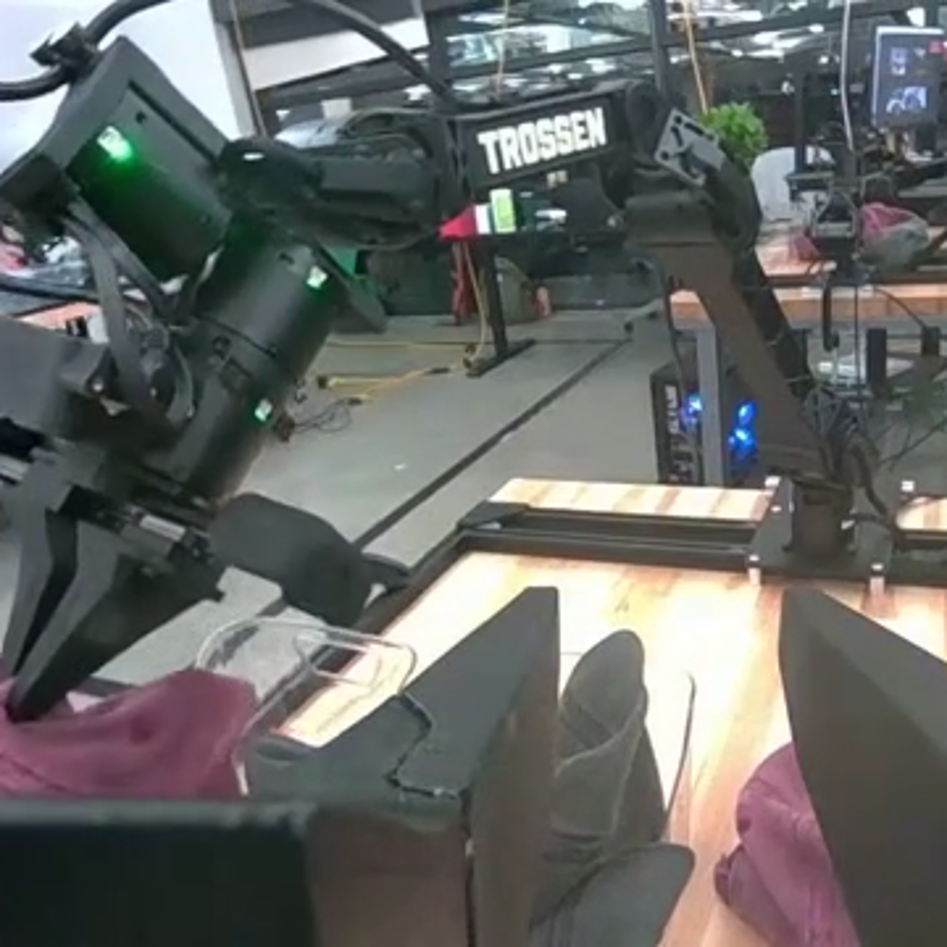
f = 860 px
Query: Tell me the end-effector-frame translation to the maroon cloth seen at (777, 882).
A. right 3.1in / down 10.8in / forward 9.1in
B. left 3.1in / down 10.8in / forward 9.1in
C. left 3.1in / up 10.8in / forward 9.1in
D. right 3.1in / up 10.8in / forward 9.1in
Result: A
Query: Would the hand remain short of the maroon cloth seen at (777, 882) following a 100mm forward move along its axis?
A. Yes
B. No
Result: A
